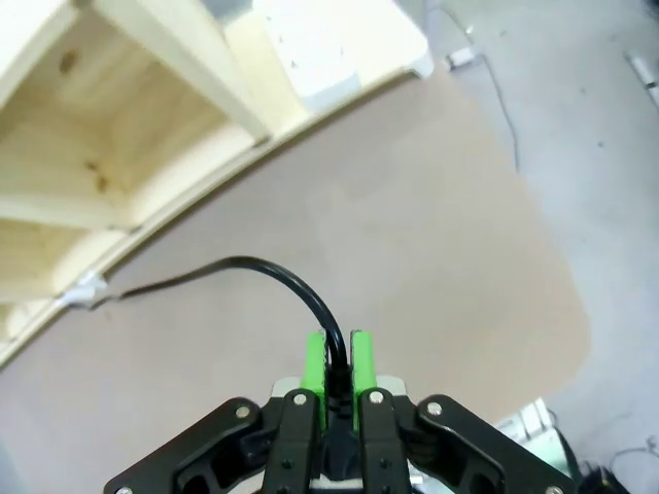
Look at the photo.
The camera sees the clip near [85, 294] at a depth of 0.493 m.
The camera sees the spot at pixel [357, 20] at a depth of 0.392 m.
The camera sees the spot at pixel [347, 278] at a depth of 0.433 m.
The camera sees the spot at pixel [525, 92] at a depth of 1.282 m.
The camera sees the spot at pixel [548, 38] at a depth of 1.259 m.
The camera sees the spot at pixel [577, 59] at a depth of 1.231 m.
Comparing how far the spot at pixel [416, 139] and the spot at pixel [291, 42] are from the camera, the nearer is the spot at pixel [291, 42].
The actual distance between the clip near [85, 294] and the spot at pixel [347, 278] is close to 0.406 m.
